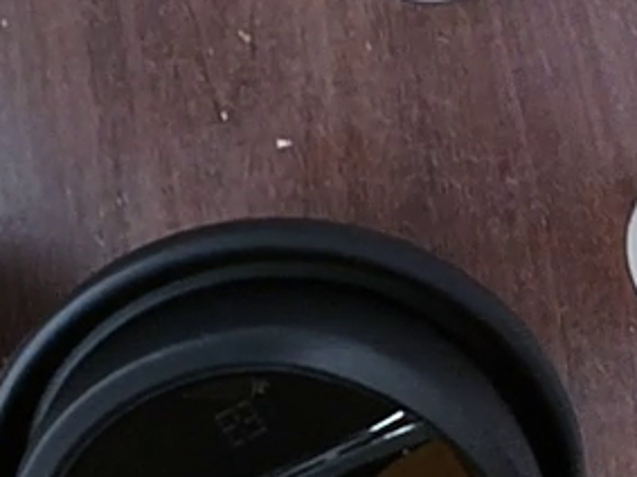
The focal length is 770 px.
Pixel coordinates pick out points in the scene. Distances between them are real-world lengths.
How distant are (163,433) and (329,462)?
0.022m

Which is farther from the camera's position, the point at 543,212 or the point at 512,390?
the point at 543,212

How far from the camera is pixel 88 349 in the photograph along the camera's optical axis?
0.096 meters

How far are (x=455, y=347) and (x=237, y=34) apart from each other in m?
0.180

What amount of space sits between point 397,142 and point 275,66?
0.048m

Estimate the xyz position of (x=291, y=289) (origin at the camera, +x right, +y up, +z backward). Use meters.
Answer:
(-0.003, -0.006, -0.098)

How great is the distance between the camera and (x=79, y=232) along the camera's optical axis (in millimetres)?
242

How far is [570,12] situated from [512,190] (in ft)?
0.238

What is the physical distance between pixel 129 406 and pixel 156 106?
0.571ft

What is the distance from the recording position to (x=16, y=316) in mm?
237

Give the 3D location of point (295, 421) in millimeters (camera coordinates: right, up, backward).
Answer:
(-3, -23, -96)

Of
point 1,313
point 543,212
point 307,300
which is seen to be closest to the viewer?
point 307,300

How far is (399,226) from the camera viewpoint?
0.253m

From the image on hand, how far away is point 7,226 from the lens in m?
0.239

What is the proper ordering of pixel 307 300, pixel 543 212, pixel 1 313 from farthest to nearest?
1. pixel 543 212
2. pixel 1 313
3. pixel 307 300

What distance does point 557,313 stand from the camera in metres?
0.256

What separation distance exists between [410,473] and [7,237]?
0.184m

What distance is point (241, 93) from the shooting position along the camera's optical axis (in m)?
0.251

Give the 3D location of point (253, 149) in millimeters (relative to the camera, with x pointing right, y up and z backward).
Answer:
(-21, 29, -250)

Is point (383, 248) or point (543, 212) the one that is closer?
point (383, 248)

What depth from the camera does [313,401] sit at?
0.310 ft

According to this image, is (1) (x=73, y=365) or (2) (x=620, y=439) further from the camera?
(2) (x=620, y=439)

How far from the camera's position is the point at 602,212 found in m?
0.261
